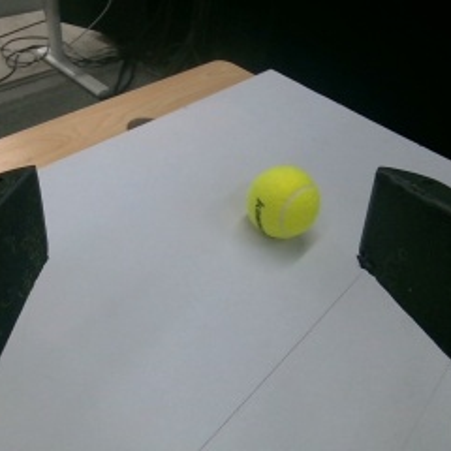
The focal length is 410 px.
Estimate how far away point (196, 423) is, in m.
0.267
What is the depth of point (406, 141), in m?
0.547
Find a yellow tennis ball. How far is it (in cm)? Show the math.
Pixel: (284, 192)
Opposite edges: (248, 202), (320, 202)
Size in pixels = 320 - 248 = 72 px
Physical size ≈ 6.2 cm
Depth = focal length × physical size / size in pixels = 410 × 6.2 / 72 = 35.3 cm
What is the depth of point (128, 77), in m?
1.991
